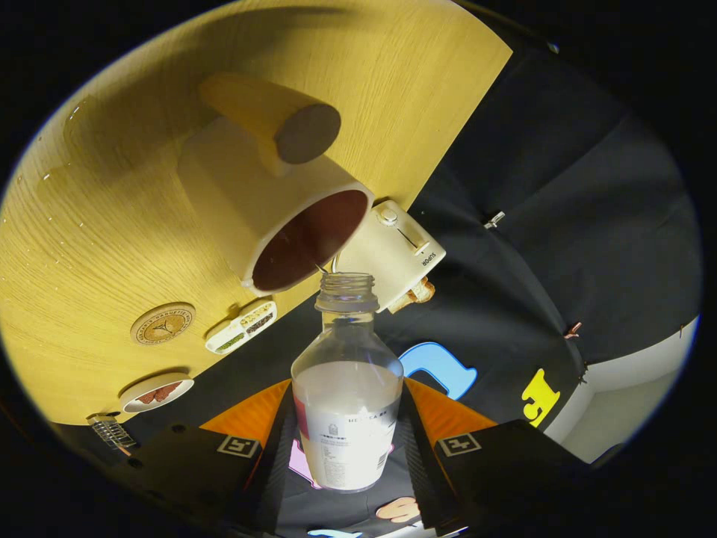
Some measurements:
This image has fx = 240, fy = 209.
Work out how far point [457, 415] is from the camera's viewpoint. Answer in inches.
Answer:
3.4
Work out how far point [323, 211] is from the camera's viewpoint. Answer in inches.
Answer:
5.7
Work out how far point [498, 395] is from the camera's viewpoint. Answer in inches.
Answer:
28.1
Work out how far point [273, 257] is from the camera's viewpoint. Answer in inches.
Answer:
5.5
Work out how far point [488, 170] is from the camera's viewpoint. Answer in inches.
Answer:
35.2
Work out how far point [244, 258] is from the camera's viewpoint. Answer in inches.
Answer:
3.5
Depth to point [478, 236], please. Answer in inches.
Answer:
39.7
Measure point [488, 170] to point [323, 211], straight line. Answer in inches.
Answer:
41.9
